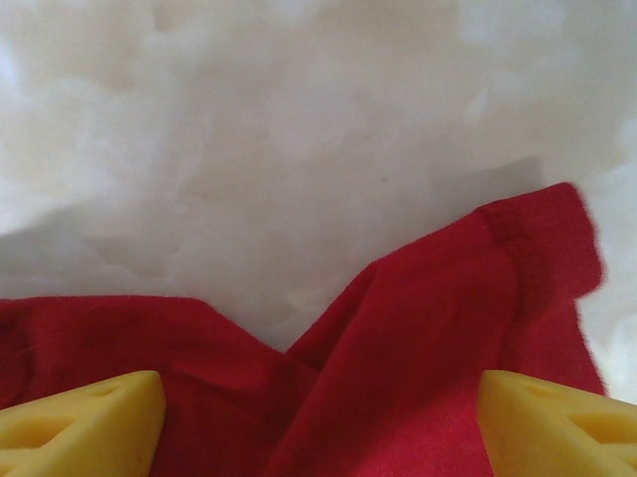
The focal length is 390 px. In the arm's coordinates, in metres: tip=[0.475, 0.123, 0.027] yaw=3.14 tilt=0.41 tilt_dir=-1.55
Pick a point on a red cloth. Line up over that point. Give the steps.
Red cloth: pixel (370, 397)
Where the gripper would land: (321, 383)
Error right in the image: about 0.012 m
Error up in the image: about -0.003 m
Image right, in the arm's axes = (cos(yaw), sin(yaw)) = (cos(3.14), sin(3.14)) = (-1.000, 0.002)
Image up, in the arm's axes = (-sin(yaw), cos(yaw)) = (-0.002, -1.000)
Move = error right * image right + error up * image up = 0.012 * (-1.000, 0.002) + (-0.003) * (-0.002, -1.000) = (-0.012, 0.003) m
New position = tip + move = (0.475, 0.123) + (-0.012, 0.003) = (0.463, 0.126) m
Length of the move = sqrt((-0.012)^2 + 0.003^2) = 0.012 m
Lined up before moving (within 0.02 m)? 0.012 < 0.02, so yes
